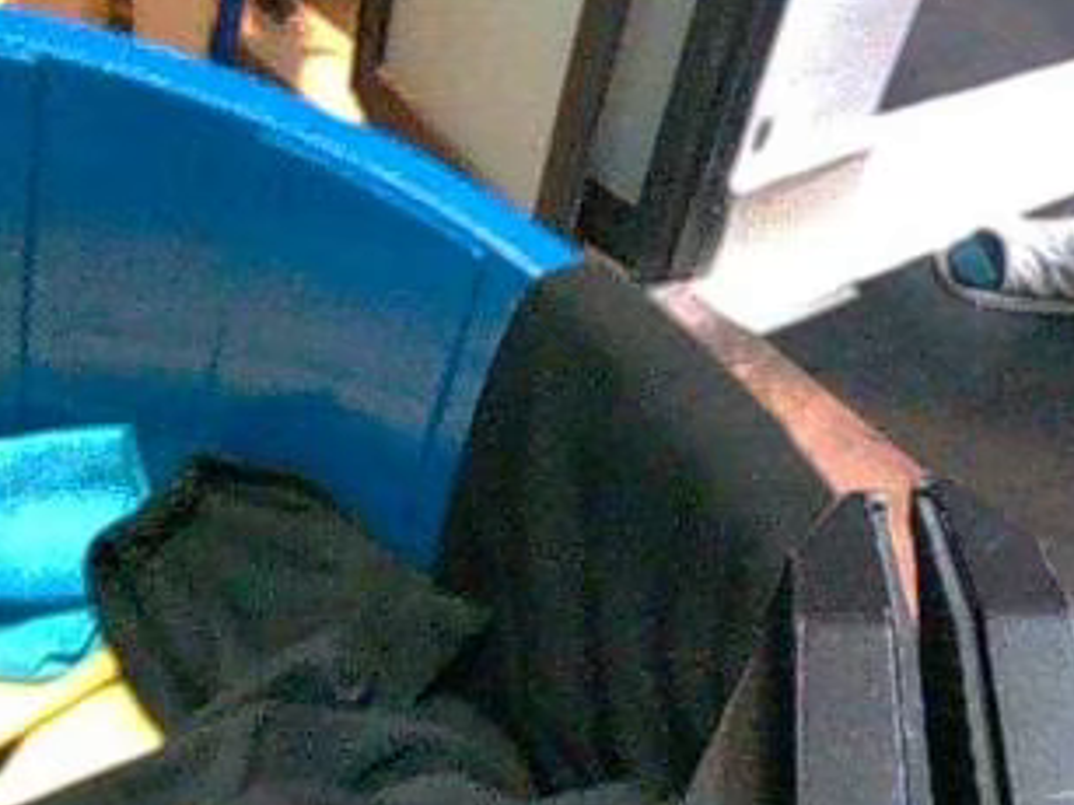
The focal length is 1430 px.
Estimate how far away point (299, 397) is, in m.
0.287
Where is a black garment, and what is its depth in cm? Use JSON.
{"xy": [631, 509], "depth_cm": 23.2}
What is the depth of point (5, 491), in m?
0.290
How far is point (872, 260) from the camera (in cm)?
133.3
